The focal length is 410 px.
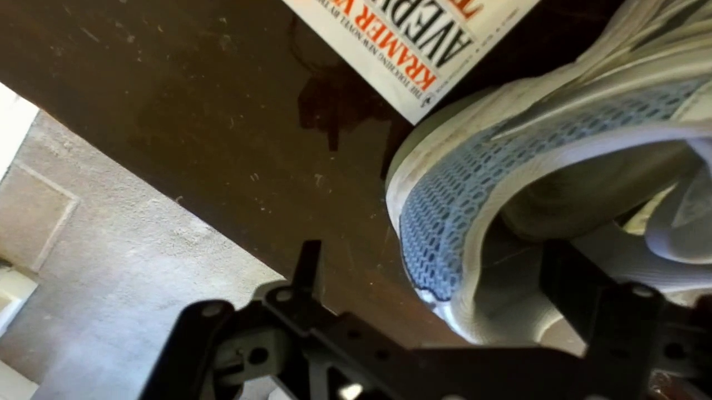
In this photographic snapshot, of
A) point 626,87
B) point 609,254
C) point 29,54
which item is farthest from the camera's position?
point 29,54

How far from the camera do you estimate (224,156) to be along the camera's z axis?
8.25 inches

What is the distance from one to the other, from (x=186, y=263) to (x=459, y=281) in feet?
3.603

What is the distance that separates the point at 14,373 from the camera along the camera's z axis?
4.268ft

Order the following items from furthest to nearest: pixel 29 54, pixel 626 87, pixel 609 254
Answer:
pixel 29 54
pixel 609 254
pixel 626 87

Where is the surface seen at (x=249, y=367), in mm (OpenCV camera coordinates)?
(-30, 45, 113)

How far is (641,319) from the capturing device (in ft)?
0.316

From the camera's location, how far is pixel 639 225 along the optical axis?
0.171 m

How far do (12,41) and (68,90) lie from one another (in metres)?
0.028

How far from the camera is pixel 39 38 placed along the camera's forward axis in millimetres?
184

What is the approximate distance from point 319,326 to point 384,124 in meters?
0.130

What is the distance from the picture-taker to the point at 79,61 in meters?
0.188

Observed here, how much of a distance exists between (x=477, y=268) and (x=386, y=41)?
0.274ft

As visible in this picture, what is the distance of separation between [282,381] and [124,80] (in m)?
0.160

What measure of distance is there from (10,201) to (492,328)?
1.279m

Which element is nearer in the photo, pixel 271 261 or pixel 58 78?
pixel 58 78

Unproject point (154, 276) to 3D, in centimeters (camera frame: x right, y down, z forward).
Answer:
(-56.3, 20.3, 112.3)

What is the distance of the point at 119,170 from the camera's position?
974 millimetres

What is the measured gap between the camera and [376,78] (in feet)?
0.489

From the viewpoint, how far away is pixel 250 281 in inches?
44.27

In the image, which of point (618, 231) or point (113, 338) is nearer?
point (618, 231)

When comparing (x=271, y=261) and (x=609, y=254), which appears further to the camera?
(x=271, y=261)

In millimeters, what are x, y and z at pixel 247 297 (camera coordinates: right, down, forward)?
(-315, 266, 1151)
